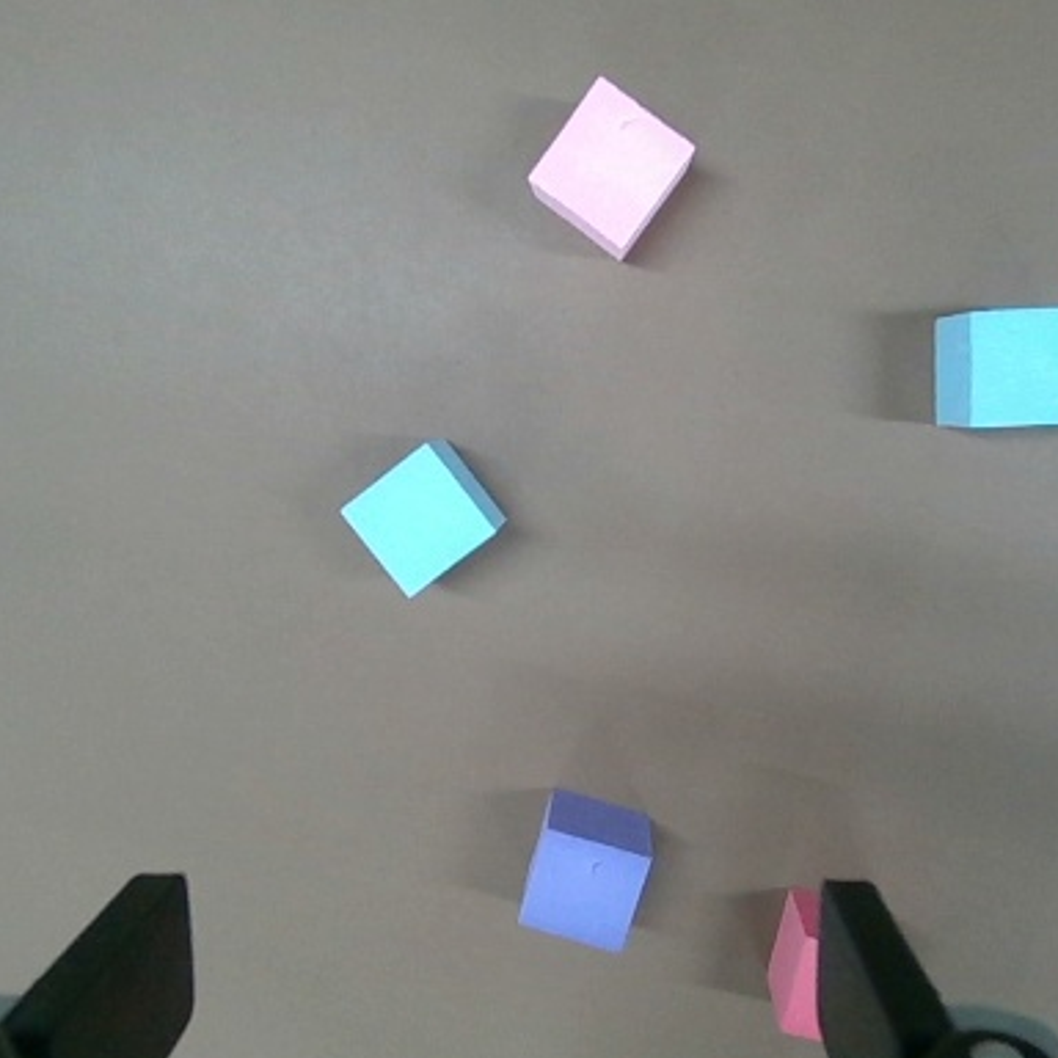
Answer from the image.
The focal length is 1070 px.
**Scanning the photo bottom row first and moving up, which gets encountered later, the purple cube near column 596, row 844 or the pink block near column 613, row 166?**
the pink block

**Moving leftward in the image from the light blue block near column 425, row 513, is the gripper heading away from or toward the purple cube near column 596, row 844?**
away from

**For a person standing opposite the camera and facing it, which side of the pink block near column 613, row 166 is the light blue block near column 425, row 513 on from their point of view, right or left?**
right

